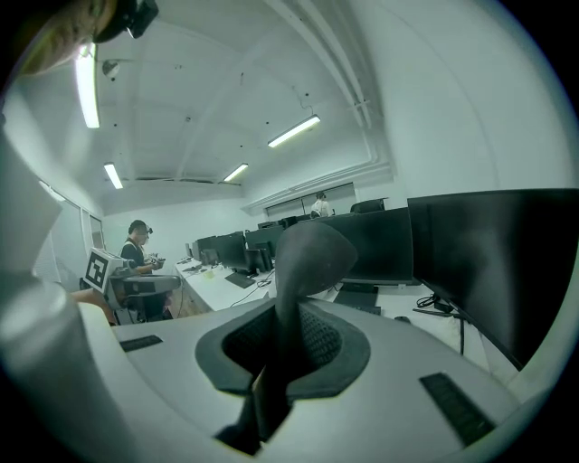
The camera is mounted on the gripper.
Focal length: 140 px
measured depth of pixel x=310, y=206 = 14.2 ft
lens-to-pixel x=184, y=253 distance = 11.4 ft
pixel x=366, y=222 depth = 1.8 ft
closest between pixel x=325, y=126 and pixel x=256, y=175 = Pixel x=325, y=126
depth to pixel x=351, y=165 = 9.4 ft
